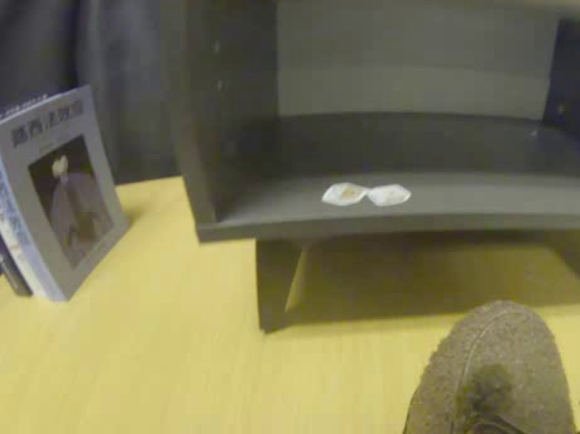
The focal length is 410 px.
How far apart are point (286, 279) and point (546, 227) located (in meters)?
0.21

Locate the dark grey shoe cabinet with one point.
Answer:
[423,218]

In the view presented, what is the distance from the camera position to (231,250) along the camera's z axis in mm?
450

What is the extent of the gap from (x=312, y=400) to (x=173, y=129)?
22.3cm

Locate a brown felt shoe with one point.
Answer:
(499, 391)

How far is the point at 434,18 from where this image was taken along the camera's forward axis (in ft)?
1.47

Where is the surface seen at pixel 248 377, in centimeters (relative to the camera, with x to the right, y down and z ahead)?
(-3.7, 13.2, 28.7)

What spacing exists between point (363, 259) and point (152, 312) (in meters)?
0.21

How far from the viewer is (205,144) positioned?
254 mm

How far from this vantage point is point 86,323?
38.0cm

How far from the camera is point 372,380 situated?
0.27 meters

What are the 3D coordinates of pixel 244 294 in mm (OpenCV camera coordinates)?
(-43, 79, 379)

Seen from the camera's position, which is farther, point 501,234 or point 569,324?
point 501,234

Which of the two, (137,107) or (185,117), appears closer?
(185,117)

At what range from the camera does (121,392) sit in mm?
292

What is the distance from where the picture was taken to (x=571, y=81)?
0.40 meters

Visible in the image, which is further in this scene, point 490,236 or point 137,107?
point 137,107

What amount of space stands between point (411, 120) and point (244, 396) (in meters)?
0.37

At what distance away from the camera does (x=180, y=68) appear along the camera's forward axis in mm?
221
